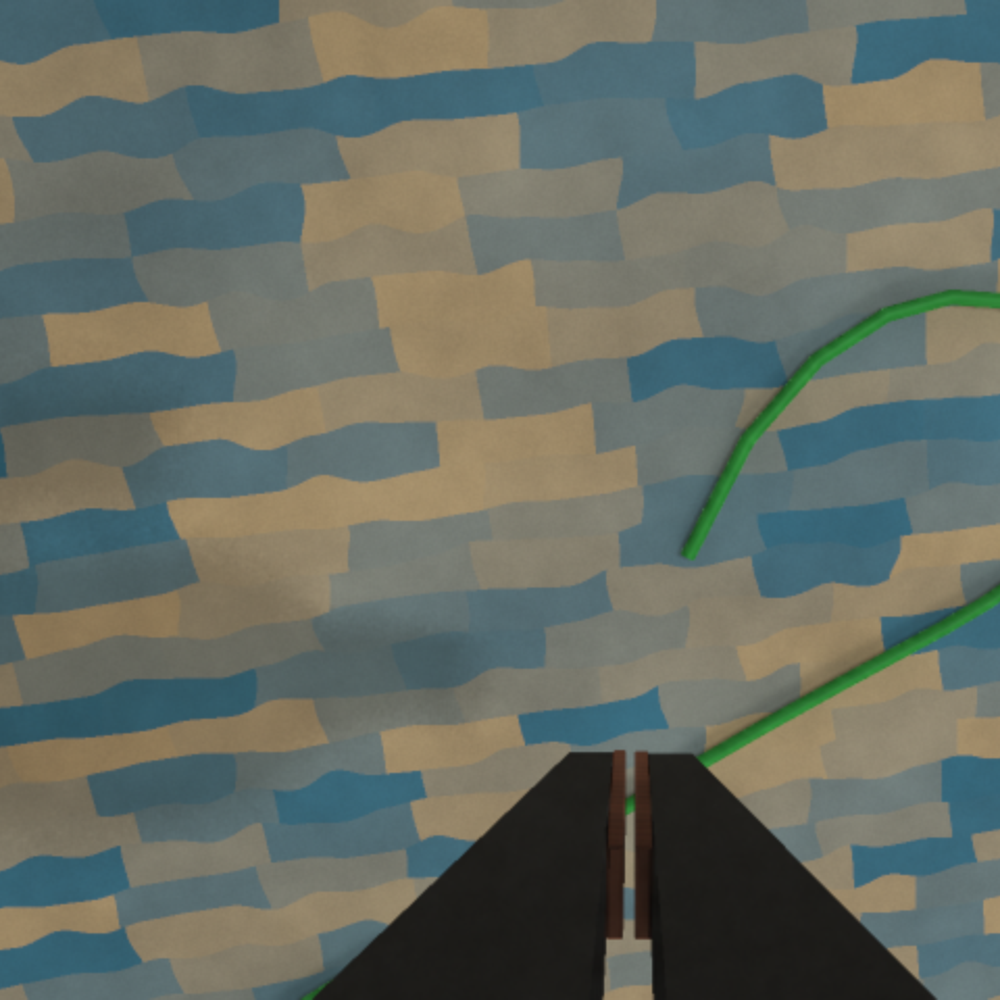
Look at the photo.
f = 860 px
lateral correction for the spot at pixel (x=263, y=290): left
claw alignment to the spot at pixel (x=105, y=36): 0.141 m left / 0.170 m up
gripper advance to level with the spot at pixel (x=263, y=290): 0.105 m
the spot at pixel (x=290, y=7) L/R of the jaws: left
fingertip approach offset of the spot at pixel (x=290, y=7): 0.094 m
